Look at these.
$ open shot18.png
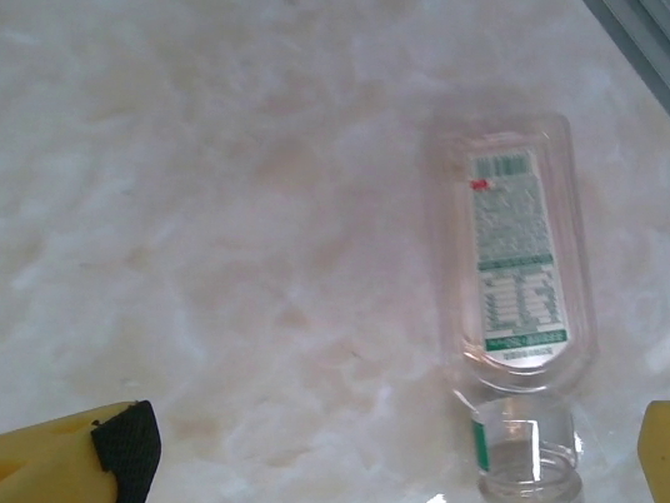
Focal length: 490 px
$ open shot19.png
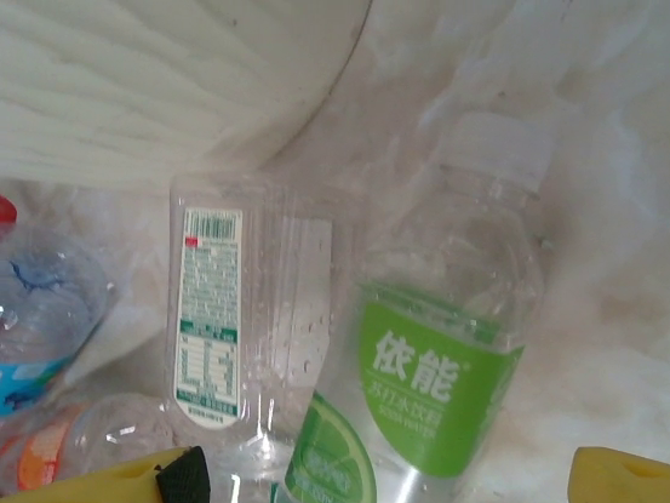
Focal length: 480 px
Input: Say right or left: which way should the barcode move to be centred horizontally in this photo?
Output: right
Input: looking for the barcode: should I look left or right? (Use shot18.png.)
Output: right
